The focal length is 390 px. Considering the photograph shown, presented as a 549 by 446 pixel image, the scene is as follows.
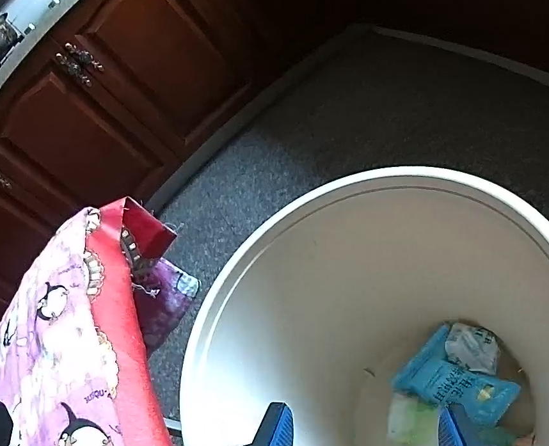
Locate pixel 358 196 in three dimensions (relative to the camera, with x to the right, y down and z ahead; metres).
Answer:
(0.059, -0.020, 0.281)

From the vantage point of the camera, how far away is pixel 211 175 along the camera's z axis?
1.35 m

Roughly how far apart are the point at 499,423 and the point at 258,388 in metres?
0.24

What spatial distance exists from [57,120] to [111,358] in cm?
111.0

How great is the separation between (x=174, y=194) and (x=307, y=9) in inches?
31.31

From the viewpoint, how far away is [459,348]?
365 mm

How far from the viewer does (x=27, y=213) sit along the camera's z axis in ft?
3.77

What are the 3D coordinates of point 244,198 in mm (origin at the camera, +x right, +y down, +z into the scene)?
(-90, -73, 1163)

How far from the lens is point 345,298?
14.17 inches

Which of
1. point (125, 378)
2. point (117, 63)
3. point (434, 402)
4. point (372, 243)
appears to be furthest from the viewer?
point (117, 63)

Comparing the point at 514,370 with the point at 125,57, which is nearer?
the point at 514,370

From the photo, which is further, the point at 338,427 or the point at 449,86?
the point at 449,86

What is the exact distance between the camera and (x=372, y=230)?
301mm

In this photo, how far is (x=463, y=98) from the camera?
2.990 ft

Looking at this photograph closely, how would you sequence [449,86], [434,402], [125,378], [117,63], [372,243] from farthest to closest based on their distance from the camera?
[117,63] > [449,86] > [434,402] > [372,243] > [125,378]

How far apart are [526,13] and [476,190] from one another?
0.78 meters

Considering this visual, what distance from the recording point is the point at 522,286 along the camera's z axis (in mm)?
224

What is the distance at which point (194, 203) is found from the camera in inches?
51.64

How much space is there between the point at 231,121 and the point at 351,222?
3.762 feet

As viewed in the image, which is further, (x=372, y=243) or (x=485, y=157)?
(x=485, y=157)

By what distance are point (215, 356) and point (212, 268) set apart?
790 millimetres

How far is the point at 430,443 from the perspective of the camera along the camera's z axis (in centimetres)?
34.0

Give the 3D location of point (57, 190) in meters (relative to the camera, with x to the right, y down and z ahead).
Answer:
(-0.725, -0.146, 1.176)
